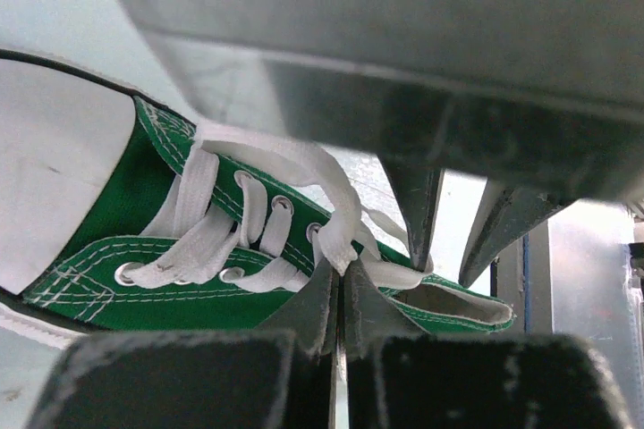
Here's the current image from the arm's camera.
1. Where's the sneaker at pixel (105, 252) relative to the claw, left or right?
left
